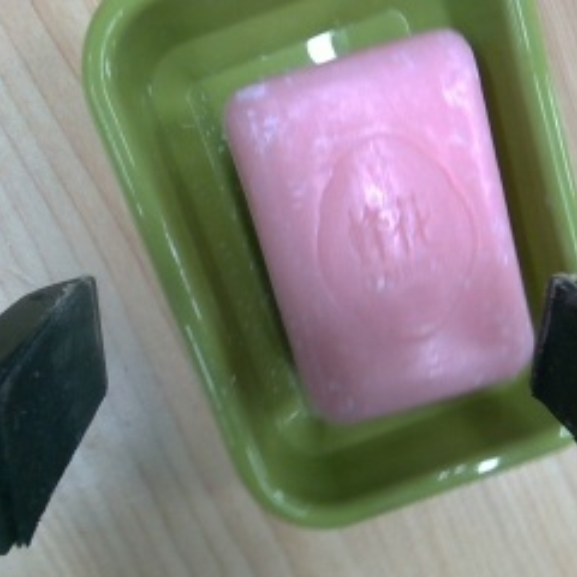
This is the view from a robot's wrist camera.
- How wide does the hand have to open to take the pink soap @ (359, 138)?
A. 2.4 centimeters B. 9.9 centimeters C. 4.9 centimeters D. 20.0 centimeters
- C
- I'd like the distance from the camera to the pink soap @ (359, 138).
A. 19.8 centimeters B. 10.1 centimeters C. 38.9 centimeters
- B
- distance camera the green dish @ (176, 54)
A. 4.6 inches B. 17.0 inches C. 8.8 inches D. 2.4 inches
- A
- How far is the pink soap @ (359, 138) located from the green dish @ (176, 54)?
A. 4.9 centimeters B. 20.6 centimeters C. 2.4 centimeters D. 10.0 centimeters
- A
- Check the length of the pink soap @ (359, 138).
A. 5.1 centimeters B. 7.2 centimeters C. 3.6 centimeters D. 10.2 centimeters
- B
